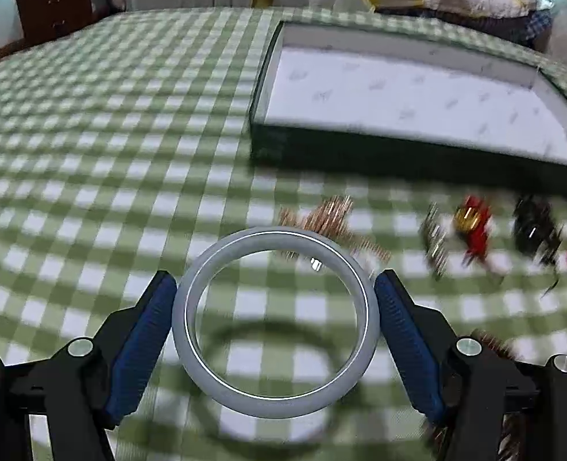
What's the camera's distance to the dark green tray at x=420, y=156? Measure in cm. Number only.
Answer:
20.4
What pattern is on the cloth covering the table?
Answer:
The cloth has a green and white checked pattern.
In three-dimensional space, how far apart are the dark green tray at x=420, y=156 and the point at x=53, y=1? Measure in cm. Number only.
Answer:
208.1
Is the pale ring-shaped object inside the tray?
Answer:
No, it's outside the tray
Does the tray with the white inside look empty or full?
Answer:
Empty
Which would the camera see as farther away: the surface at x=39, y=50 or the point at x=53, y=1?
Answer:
point at x=53, y=1
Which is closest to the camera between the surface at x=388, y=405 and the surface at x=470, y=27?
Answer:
surface at x=388, y=405
